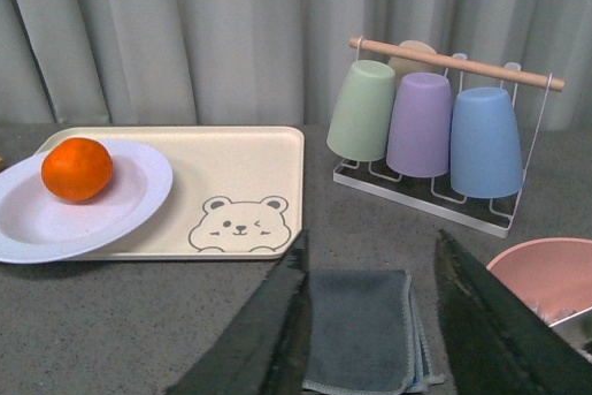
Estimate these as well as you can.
- distance from fingertips to the grey cloth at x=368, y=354: 0.339 metres
